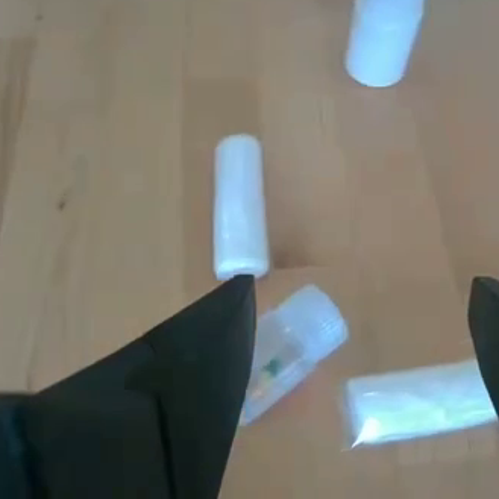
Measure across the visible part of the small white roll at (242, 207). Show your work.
Physical size ≈ 2.5 cm
Opposite edges: (214, 207), (264, 207)
Size in pixels = 264 - 214 = 50 px
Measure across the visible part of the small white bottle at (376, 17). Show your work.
Physical size ≈ 3.7 cm
Opposite edges: (354, 13), (418, 25)
Size in pixels = √((418 - 354)² + (25 - 13)²) = 65 px
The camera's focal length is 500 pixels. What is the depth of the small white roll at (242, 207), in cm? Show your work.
Depth = focal length · physical size / size in pixels = 500 · 2.5 / 50 = 25.0 cm
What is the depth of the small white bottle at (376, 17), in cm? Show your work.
Depth = focal length · physical size / size in pixels = 500 · 3.7 / 65 = 28.5 cm
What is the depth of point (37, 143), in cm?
27.6
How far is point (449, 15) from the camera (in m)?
0.355
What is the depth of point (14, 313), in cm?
23.1
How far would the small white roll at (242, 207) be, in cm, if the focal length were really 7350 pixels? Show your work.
Depth = focal length · physical size / size in pixels = 7350 · 2.5 / 50 = 367.5 cm
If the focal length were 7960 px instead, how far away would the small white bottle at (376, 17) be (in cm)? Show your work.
Depth = focal length · physical size / size in pixels = 7960 · 3.7 / 65 = 453.1 cm
